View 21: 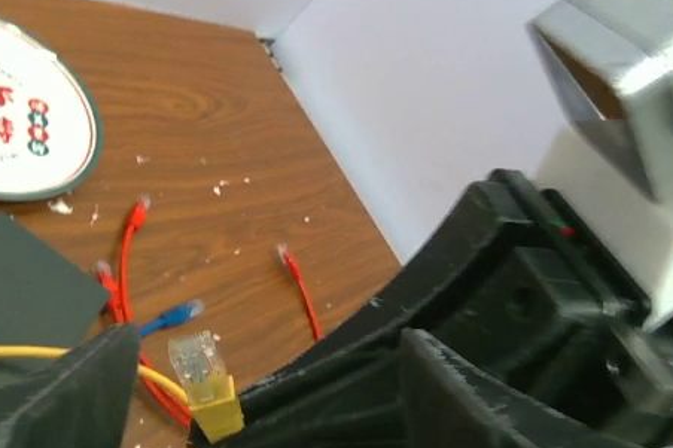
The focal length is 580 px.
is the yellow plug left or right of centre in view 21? Left.
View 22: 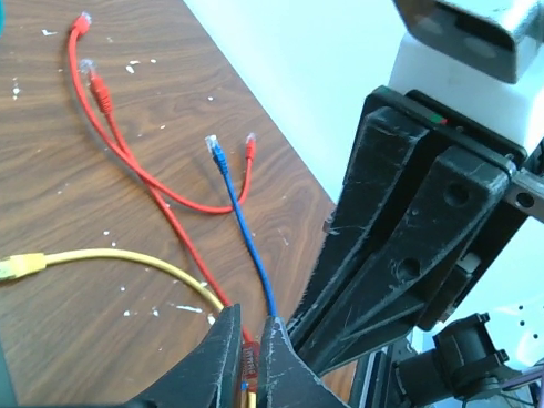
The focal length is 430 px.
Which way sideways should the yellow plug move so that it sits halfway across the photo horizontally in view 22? Right.
